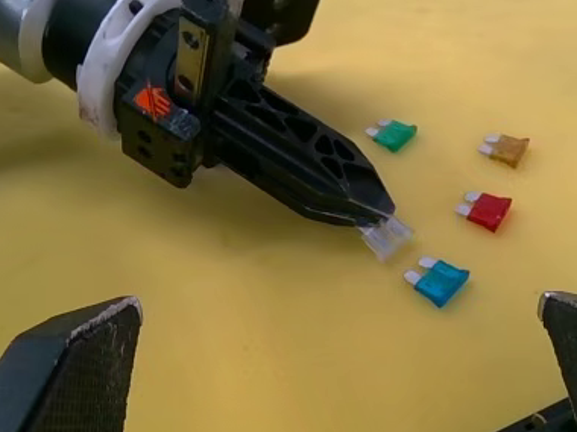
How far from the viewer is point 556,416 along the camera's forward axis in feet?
0.543

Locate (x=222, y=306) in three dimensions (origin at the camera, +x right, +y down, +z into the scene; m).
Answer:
(-0.024, 0.033, 0.217)

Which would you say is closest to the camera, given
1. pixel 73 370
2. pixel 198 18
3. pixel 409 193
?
pixel 73 370

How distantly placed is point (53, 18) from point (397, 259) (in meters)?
0.161

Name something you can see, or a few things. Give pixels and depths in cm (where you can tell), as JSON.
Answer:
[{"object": "teal fuse", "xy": [438, 282], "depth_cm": 22.6}, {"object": "clear fuse", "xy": [387, 238]}]

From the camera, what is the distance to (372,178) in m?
0.241

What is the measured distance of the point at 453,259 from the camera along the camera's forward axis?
23.9 centimetres

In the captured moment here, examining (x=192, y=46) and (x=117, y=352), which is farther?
(x=192, y=46)

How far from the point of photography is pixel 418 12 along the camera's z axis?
1.273 feet

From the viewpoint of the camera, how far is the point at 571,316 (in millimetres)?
95

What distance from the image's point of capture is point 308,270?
230 millimetres

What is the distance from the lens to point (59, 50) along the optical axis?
0.236 m

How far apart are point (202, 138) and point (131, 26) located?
47 millimetres

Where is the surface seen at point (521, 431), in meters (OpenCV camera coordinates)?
(0.065, 0.060, 0.163)

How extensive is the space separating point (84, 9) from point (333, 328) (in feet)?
0.494

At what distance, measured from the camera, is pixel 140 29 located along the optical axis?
22.1 cm

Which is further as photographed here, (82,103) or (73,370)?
(82,103)

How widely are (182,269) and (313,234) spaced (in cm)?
5.4
